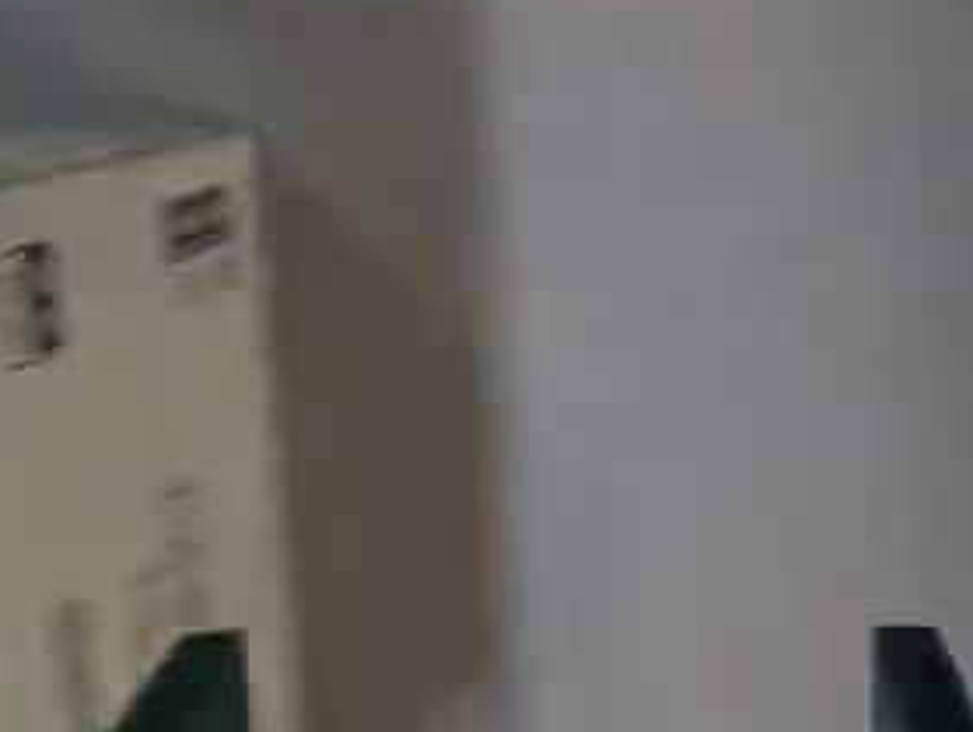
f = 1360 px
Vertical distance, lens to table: 20.0 inches
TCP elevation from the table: 14.4 inches
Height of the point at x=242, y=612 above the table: 1.6 inches
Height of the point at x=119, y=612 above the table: 4.6 inches
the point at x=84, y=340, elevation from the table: 4.7 inches
